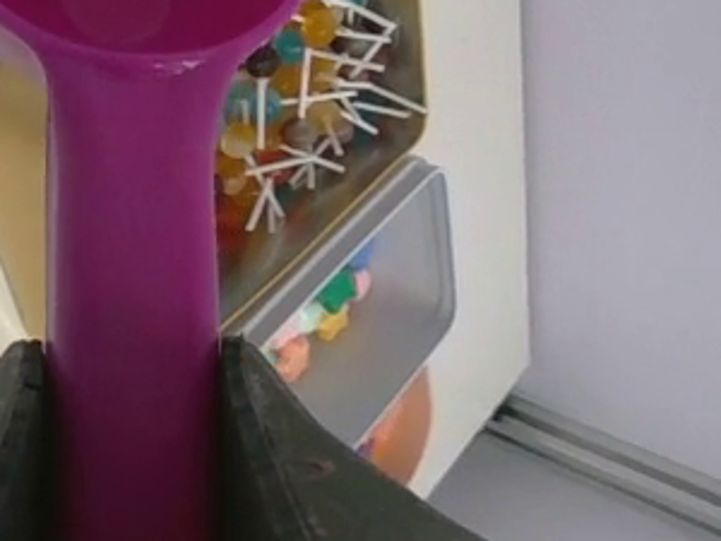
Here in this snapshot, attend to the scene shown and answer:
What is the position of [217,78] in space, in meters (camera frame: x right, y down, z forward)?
(-0.020, -0.026, 0.138)

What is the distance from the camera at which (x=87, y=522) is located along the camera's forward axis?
120mm

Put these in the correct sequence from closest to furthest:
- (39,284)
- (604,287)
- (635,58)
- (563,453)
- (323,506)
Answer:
(323,506), (39,284), (635,58), (604,287), (563,453)

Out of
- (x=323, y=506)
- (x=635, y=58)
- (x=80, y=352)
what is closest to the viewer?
(x=323, y=506)

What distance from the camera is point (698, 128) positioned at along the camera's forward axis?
2.010ft

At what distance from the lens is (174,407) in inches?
4.95

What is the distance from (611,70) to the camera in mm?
617

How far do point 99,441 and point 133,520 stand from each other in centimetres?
1.0

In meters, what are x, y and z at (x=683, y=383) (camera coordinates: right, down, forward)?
(0.204, 0.073, 0.737)

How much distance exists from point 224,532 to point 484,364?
0.621 metres

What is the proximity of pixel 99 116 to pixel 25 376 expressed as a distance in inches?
1.37

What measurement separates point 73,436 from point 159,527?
0.015 m

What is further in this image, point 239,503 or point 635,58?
point 635,58

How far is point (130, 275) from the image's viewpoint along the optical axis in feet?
0.420

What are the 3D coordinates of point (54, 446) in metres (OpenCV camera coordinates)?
(-0.037, 0.021, 0.121)

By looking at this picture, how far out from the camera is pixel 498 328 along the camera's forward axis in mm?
735

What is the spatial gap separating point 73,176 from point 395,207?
1.008 feet

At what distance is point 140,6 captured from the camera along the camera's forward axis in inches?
6.00

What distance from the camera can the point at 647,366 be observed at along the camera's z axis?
0.746m

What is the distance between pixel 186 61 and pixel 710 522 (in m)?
0.714

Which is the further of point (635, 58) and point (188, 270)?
point (635, 58)

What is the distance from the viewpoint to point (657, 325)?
0.720m

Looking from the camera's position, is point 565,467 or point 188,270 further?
point 565,467
